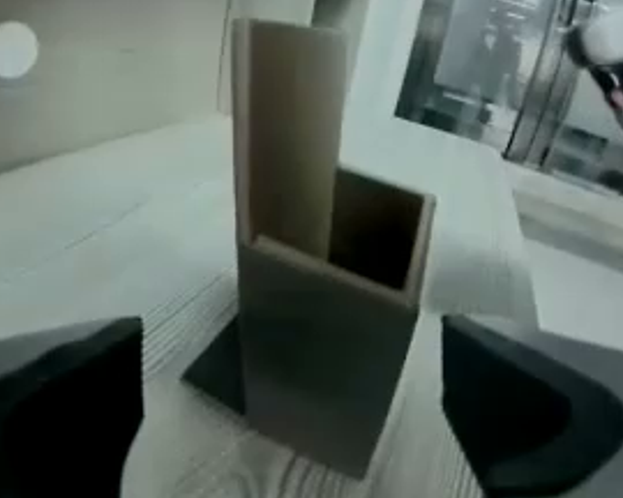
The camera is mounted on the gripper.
The box at (321, 360) — depth in m?
=> 0.112 meters
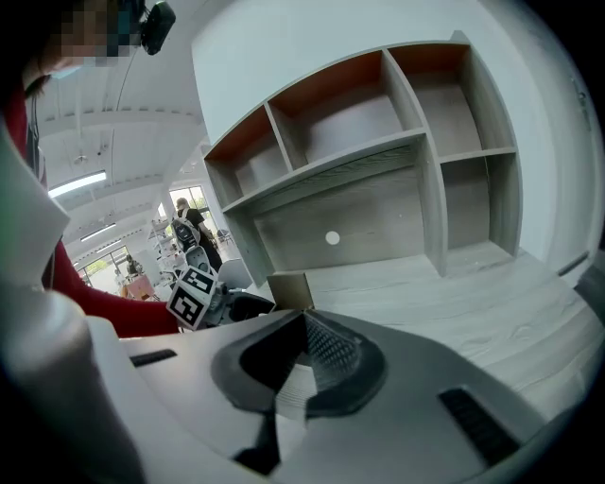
The box at (289, 289) — depth in m?
=> 0.240 meters
